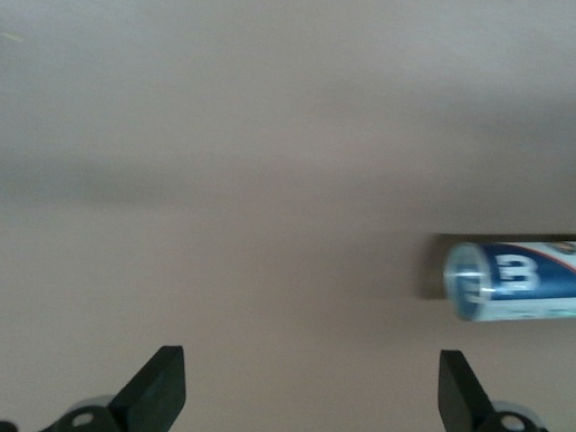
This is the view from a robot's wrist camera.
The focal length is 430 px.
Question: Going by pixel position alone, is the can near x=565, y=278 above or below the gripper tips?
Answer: above

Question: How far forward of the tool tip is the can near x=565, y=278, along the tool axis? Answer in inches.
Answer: 7.6 in

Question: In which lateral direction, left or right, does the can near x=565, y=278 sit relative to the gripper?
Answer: right

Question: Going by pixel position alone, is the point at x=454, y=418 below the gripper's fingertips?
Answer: yes

